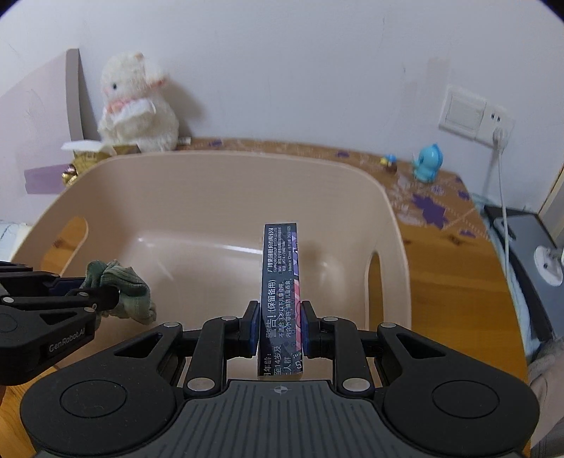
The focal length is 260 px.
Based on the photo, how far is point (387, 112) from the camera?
40.7cm

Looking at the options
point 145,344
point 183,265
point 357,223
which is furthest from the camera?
point 183,265

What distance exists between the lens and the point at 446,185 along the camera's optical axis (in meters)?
0.41

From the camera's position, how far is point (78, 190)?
21.4cm

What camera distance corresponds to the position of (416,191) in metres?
0.39

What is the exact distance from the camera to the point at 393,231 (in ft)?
0.52

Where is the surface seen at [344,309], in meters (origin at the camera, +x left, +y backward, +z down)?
(-0.061, -0.237, 0.059)

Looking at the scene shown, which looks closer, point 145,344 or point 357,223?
point 145,344

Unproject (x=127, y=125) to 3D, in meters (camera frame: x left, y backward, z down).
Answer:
(0.261, -0.361, -0.208)

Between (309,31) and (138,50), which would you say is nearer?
(309,31)

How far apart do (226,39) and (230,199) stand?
0.34 m

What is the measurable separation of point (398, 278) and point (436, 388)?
0.10 meters

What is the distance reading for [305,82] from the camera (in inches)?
15.71

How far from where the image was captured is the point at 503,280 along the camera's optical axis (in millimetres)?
269

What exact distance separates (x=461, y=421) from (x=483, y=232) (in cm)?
41.7

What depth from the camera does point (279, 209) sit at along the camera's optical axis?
25.3 cm

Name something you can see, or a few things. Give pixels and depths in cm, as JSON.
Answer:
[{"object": "small blue toy", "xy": [428, 165], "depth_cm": 39.0}, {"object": "long dark printed box", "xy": [282, 282], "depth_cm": 14.3}, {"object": "beige plastic basket", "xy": [219, 175], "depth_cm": 23.8}, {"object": "wall socket", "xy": [472, 116], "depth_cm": 35.3}]

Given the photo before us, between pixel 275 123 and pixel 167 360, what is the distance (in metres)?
0.48
